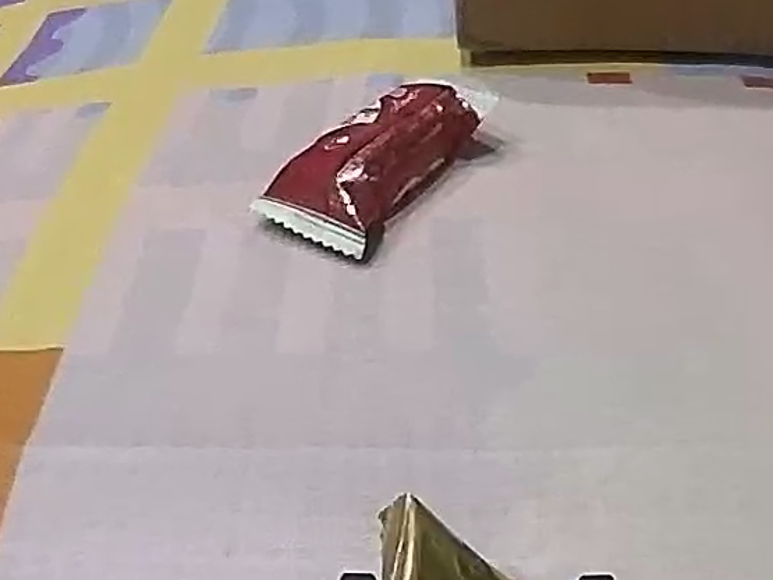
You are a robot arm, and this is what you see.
Question: open gripper how much for the red candy seen at x=333, y=194? (in centimetres)
Answer: 2.5

